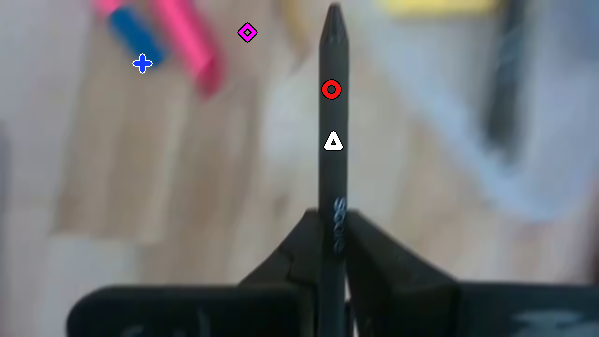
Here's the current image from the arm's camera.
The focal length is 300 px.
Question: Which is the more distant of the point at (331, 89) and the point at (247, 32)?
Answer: the point at (247, 32)

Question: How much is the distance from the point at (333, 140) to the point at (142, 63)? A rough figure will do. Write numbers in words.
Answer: ten centimetres

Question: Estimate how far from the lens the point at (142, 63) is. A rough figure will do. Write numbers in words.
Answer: fourteen centimetres

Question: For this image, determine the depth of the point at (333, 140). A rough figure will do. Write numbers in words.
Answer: nine centimetres

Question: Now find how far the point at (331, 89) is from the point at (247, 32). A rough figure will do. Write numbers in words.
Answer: nine centimetres

